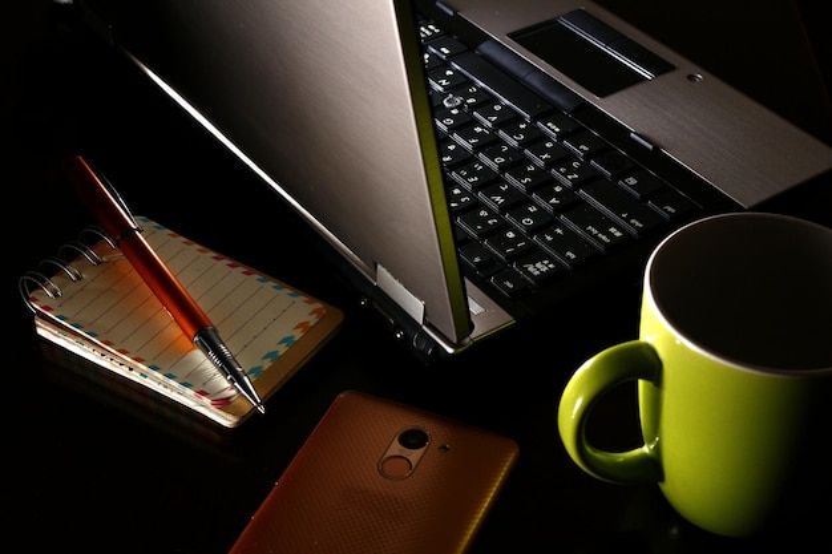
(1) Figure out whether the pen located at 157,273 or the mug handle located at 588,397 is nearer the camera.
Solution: the mug handle
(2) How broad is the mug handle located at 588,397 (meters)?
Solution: 0.04 meters
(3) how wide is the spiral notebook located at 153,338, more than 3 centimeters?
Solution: yes
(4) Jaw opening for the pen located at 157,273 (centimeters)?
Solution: 1 centimeter
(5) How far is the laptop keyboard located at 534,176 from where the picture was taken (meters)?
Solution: 0.75 meters
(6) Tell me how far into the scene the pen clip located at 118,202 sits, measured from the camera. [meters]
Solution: 0.75 meters
